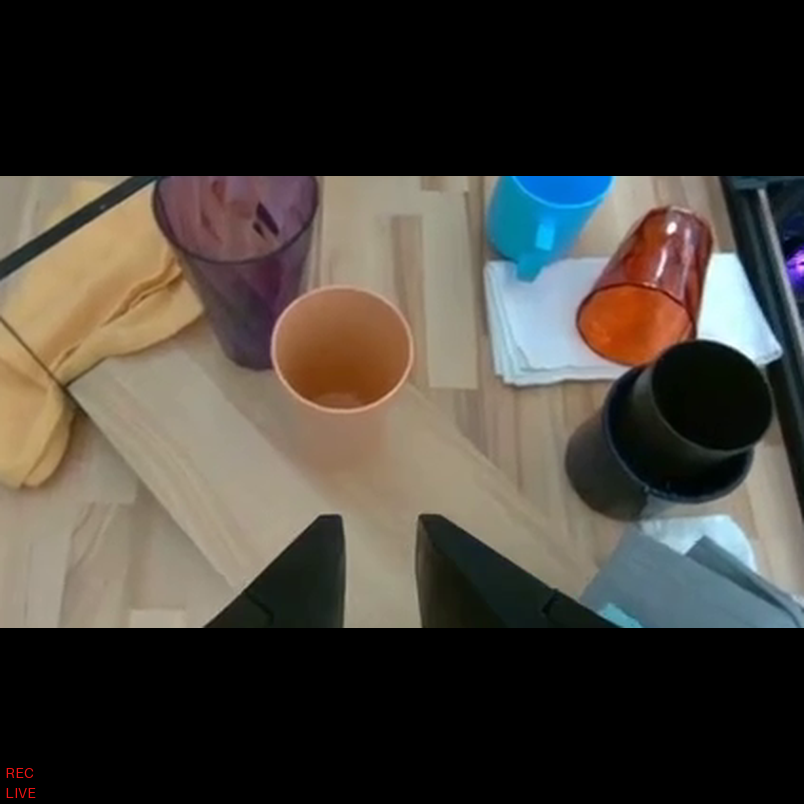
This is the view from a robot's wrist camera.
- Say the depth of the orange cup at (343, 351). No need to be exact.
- 41 centimeters.
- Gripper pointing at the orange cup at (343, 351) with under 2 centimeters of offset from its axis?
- Nope.
